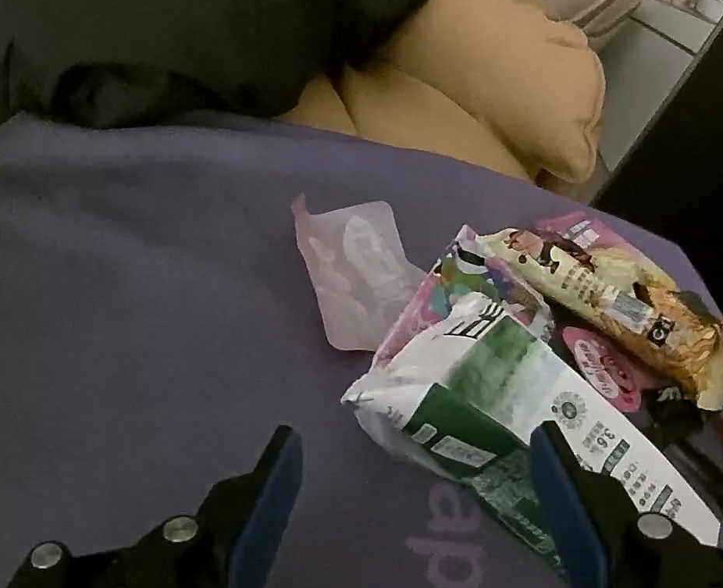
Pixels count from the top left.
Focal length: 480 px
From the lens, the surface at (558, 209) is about 327 mm away.
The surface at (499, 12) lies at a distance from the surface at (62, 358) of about 504 mm.
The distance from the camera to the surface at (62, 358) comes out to 149 mm.
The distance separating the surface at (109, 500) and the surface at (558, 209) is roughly 327 mm.
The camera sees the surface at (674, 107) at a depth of 631 mm.
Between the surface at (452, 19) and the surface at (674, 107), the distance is 455 mm.
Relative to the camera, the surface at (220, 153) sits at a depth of 253 mm.
